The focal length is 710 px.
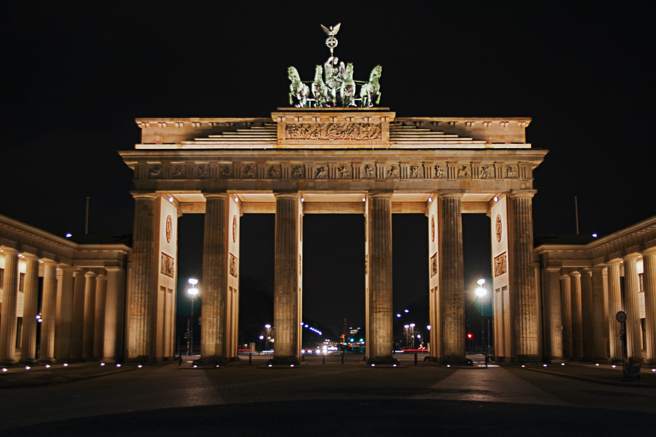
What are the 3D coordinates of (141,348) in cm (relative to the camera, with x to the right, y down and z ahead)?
(-1234, 863, 4662)

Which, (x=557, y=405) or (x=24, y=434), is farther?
(x=557, y=405)

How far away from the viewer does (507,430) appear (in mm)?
15367

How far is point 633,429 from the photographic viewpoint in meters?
15.7

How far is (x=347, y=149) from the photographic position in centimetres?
4812

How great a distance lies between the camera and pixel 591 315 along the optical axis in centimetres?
5134

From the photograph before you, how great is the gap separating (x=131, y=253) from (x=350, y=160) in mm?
18536

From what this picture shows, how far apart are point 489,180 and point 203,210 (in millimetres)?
21922

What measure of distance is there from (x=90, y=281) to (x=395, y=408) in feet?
132

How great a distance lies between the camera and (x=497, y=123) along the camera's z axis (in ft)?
162

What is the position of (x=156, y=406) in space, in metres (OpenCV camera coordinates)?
(-5.00, 5.50, 20.61)

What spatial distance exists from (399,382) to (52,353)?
3053cm

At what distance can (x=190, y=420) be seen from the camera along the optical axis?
17281mm

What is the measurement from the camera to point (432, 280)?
176ft

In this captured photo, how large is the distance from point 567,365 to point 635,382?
62.8 ft

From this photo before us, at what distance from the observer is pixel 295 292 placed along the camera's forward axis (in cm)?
4778

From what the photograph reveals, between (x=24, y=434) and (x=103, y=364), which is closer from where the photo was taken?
(x=24, y=434)

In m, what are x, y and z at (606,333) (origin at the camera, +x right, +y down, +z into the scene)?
(19.92, 8.23, 50.44)

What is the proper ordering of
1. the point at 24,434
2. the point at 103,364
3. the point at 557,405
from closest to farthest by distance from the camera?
1. the point at 24,434
2. the point at 557,405
3. the point at 103,364

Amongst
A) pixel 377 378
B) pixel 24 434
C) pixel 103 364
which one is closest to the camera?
pixel 24 434

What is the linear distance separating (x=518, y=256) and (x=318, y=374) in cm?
1800

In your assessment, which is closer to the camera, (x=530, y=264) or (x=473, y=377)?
(x=473, y=377)

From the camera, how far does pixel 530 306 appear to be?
4694 centimetres
